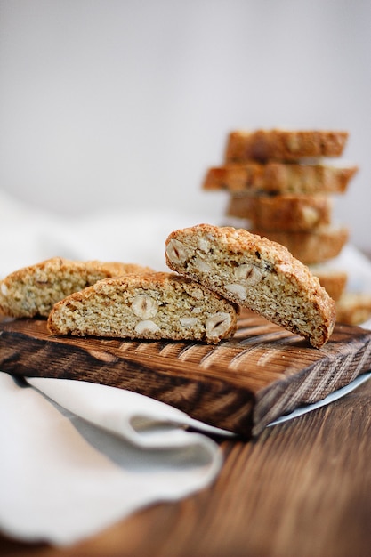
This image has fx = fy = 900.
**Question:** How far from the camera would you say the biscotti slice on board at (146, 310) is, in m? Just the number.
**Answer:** 0.401

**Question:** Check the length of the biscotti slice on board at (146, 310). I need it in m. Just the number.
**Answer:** 0.082

